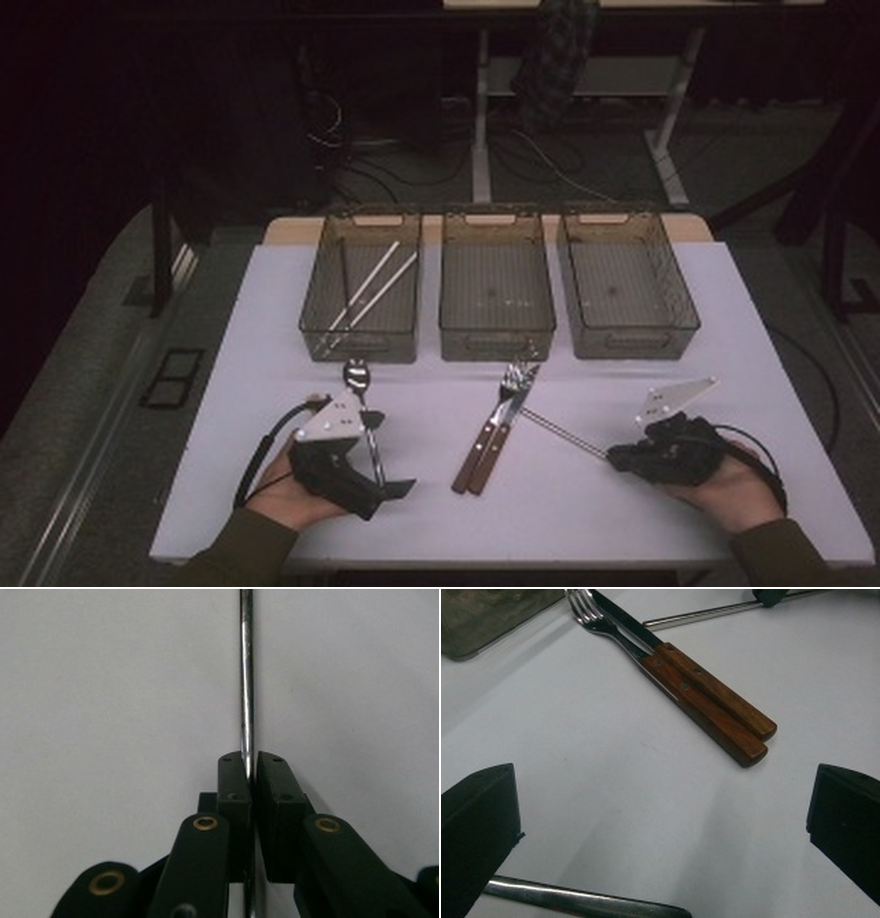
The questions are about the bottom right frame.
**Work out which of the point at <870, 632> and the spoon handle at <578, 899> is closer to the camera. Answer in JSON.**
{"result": "spoon handle at <578, 899>"}

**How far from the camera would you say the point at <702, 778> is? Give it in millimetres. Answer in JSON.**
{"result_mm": 157}

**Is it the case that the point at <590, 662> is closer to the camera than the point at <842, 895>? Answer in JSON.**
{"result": false}

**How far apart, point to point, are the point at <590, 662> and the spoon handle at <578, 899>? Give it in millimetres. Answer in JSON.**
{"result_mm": 150}

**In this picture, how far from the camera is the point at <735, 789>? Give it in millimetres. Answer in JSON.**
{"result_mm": 156}

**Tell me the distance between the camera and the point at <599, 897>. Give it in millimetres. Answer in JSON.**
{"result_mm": 113}

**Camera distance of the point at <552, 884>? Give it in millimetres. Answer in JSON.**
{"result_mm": 114}

